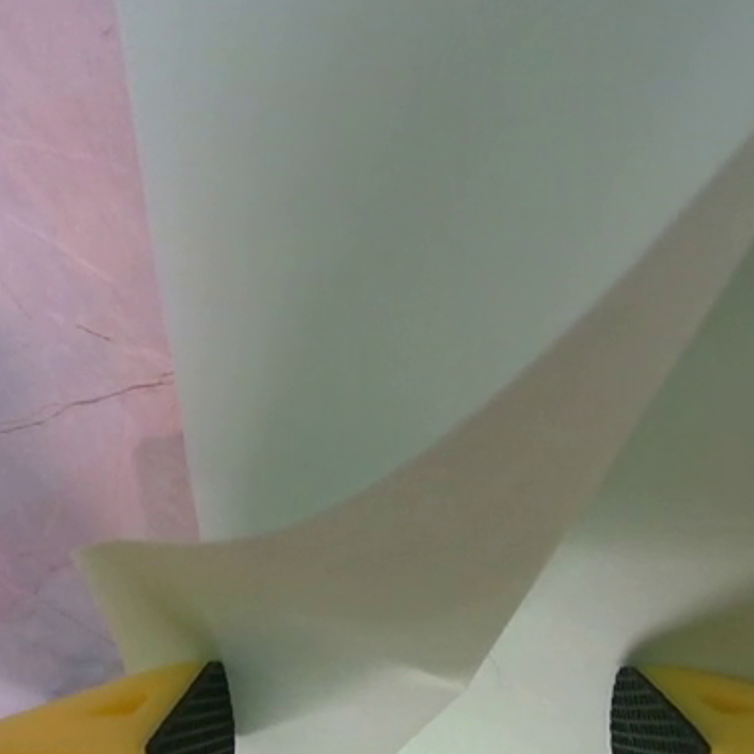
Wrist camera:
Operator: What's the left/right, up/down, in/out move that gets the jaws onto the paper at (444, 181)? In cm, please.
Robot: 0.1 right / 5.8 up / 0.9 forward
